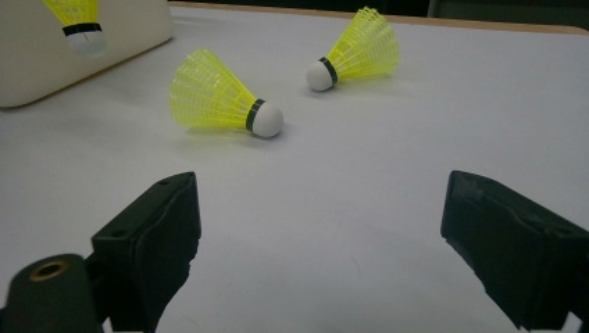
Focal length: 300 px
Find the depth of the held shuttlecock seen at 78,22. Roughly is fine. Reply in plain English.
The distance between the camera and the held shuttlecock seen at 78,22 comes out to 231 mm.
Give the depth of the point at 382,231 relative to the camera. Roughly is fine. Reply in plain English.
The depth of the point at 382,231 is 165 mm.
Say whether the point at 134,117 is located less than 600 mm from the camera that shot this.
yes
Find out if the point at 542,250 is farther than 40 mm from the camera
yes
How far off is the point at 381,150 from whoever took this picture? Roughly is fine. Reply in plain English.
Seen from the camera, the point at 381,150 lies at a depth of 216 mm.
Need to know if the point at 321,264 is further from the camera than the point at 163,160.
no
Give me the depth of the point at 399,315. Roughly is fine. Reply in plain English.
The z-distance from the camera to the point at 399,315 is 131 mm.
